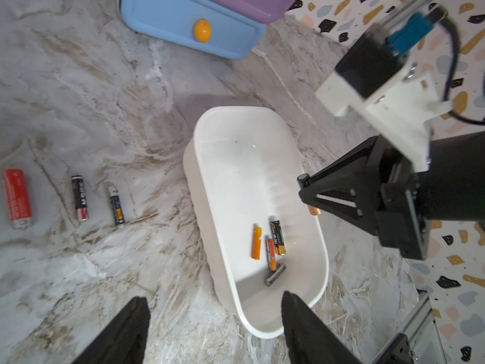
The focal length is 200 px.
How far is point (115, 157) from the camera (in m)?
0.23
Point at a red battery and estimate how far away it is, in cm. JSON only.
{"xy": [14, 178], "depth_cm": 17.4}
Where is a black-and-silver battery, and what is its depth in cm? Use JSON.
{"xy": [78, 190], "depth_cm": 19.9}
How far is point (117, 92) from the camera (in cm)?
24.4
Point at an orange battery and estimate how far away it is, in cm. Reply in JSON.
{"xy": [256, 249], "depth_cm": 29.5}
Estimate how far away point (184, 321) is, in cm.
23.5
